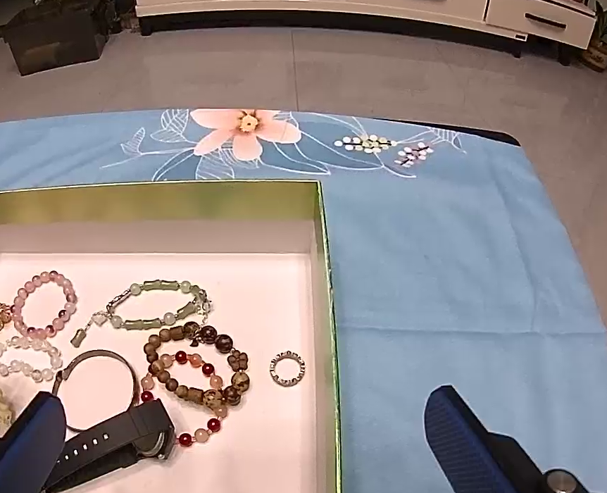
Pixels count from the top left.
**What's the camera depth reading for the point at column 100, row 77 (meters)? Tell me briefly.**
Depth: 1.37 meters.

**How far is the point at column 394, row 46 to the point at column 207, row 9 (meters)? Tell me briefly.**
My estimate is 0.76 meters.

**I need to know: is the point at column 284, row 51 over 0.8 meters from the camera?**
yes

